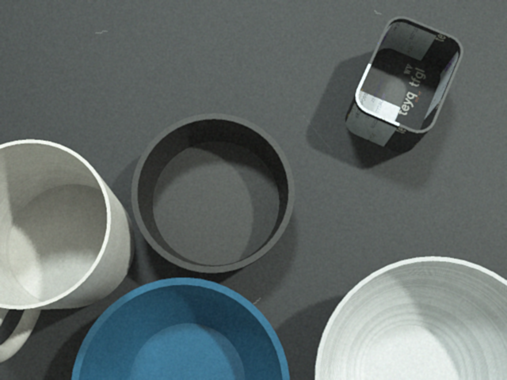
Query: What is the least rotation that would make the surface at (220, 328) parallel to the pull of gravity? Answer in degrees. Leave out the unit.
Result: 38
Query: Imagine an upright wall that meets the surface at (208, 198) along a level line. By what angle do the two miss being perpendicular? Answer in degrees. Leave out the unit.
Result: 0
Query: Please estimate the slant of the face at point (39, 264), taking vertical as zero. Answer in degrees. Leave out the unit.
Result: 90
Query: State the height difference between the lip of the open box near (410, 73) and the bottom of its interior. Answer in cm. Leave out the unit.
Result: 4.8
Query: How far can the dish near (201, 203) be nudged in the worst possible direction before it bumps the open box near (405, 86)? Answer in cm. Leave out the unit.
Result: 5.9
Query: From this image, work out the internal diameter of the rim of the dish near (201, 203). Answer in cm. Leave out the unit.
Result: 10.1
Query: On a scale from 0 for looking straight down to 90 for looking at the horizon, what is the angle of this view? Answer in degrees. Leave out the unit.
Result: 12
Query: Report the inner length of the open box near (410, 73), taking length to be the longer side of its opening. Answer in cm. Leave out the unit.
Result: 7.3
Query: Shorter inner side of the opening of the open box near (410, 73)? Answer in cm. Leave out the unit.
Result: 5.3
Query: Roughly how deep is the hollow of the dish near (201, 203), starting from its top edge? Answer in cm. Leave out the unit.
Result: 3.8
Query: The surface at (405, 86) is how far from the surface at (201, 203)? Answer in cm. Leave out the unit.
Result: 17.7
